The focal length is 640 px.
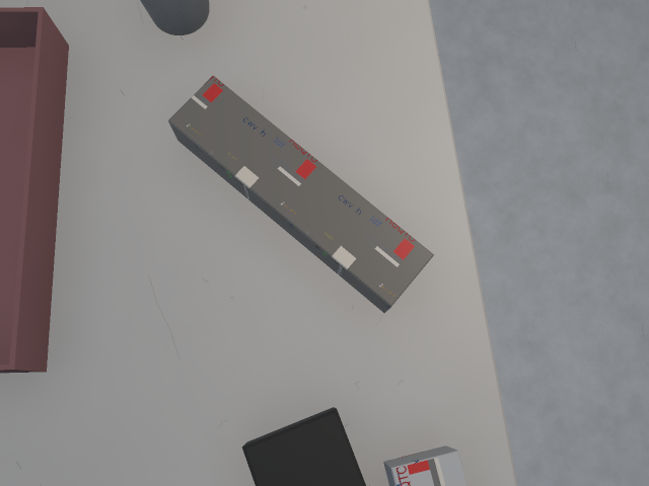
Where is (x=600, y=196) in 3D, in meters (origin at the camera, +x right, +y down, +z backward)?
(0.617, -0.103, -1.432)

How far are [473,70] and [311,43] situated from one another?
108.0 centimetres

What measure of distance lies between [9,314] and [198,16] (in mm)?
255

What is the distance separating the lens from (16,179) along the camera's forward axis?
46.6cm

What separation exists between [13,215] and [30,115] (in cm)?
7.8

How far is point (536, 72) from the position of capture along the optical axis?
1.496m

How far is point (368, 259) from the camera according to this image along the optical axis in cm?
42.6

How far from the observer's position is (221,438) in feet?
1.422

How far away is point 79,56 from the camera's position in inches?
19.41

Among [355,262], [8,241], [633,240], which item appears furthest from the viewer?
[633,240]

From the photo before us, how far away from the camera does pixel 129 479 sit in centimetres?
42.6

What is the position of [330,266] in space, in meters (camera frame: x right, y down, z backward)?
(0.004, 0.017, -0.458)

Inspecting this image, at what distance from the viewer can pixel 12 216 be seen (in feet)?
1.509

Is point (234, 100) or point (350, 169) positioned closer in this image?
point (234, 100)

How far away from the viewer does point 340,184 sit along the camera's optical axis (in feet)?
1.434

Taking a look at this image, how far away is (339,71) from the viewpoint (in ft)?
1.632

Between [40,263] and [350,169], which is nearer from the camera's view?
[40,263]

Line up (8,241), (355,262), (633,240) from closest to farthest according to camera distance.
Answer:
(355,262) → (8,241) → (633,240)

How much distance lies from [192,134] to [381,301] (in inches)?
6.81

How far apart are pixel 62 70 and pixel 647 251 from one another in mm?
1304

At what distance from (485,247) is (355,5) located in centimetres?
96.5

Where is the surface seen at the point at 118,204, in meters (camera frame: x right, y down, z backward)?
(-0.150, -0.028, -0.468)
